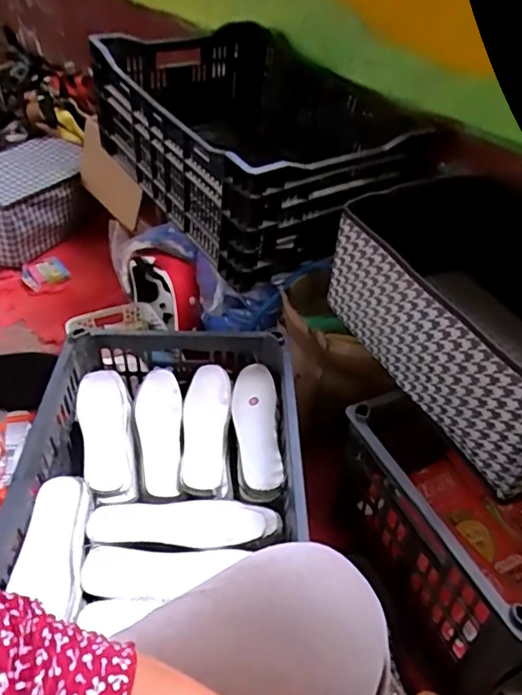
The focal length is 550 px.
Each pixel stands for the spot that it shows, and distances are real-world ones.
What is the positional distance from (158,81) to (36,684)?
115.6cm

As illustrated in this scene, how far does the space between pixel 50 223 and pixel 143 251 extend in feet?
1.429

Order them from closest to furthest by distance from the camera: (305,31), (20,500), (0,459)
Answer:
(20,500) → (0,459) → (305,31)

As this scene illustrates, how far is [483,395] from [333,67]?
0.902m

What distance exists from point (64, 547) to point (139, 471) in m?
0.145

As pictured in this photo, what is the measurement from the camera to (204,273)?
1.087m

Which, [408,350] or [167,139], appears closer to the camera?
[408,350]

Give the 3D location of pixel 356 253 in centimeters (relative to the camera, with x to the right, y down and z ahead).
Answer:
(13.5, -13.2, 78.1)

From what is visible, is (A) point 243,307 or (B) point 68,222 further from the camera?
(B) point 68,222

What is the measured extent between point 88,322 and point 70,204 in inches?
18.79

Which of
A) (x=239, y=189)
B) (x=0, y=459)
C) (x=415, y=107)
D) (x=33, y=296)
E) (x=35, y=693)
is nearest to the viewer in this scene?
(x=35, y=693)

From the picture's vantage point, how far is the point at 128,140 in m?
1.201

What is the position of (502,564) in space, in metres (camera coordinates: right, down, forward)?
(0.351, 0.316, 0.807)

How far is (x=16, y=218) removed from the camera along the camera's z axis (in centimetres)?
141.0

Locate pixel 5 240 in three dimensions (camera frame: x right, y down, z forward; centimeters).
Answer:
(-66.8, -28.0, 144.8)

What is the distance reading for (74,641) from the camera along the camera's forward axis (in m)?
0.303

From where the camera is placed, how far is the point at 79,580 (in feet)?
2.066

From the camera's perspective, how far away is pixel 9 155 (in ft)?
5.455

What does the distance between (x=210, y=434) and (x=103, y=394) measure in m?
0.193

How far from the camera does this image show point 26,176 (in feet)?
4.853

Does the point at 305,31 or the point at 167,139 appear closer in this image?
the point at 167,139

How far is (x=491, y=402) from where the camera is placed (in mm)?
623

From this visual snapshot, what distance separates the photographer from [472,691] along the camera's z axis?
682mm
